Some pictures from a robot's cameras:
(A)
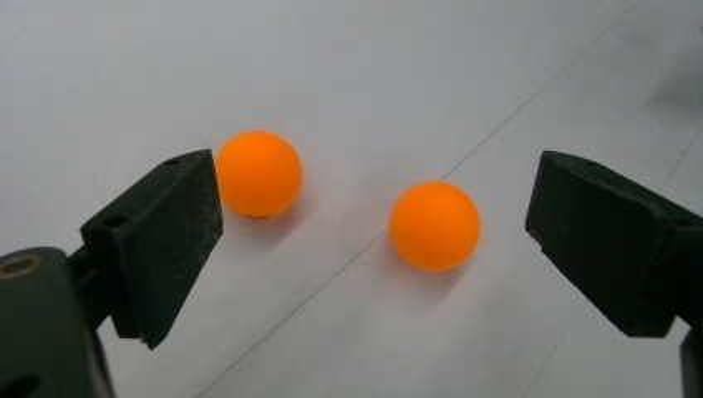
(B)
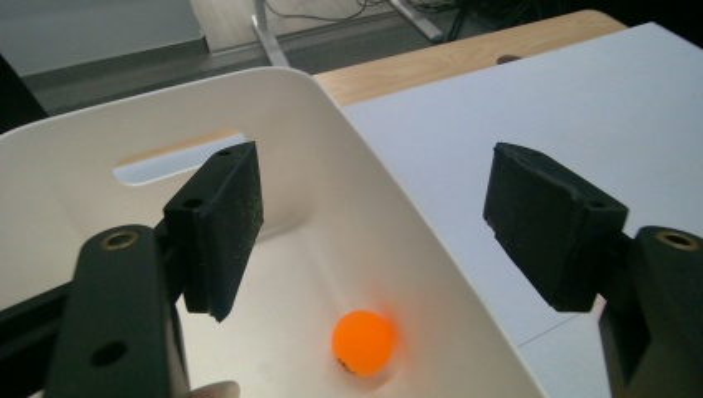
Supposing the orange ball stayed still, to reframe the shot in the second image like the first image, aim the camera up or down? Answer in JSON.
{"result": "down"}
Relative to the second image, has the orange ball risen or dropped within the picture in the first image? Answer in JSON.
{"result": "risen"}
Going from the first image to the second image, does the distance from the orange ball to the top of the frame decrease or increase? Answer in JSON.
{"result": "increase"}
